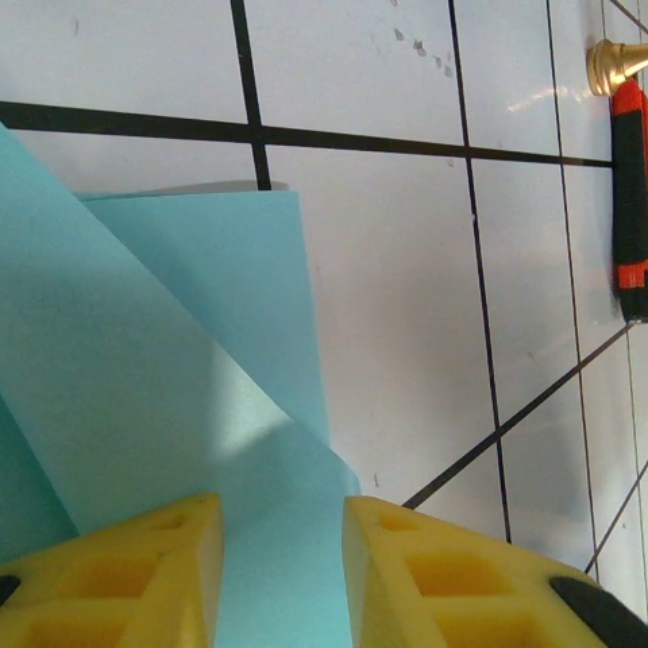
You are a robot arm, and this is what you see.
need to line up on the blue paper at 137,415, how much each way Answer: 0.022 meters left / 0.024 meters up
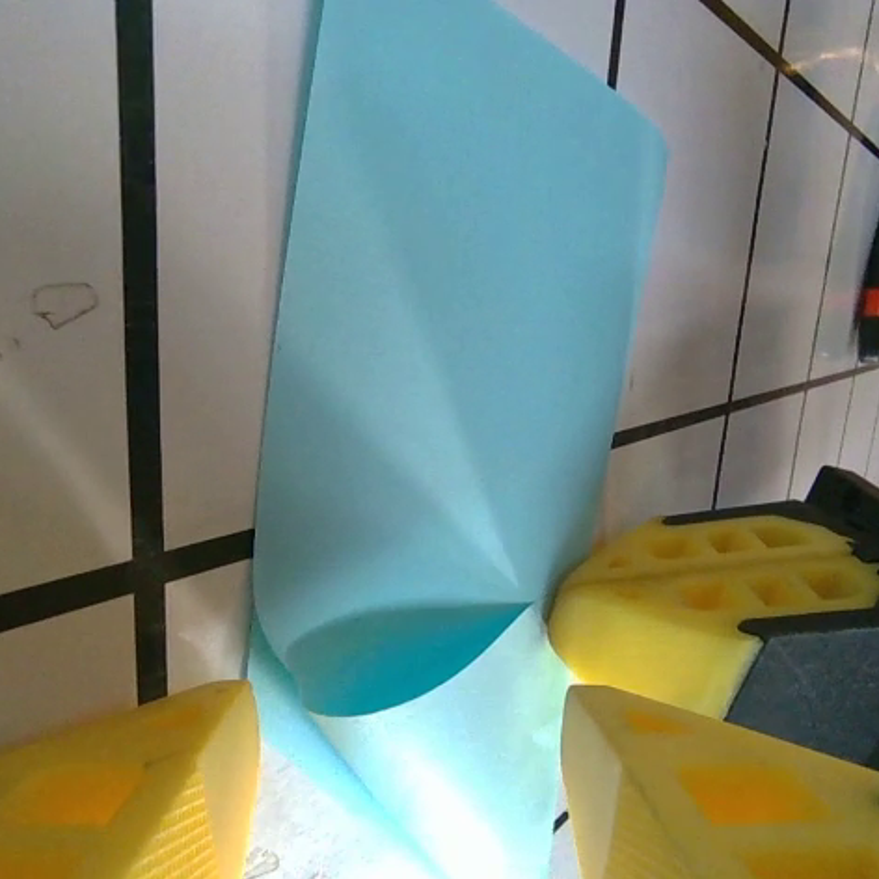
need to line up on the paper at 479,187, how much each way Answer: 0.012 meters right / 0.058 meters up
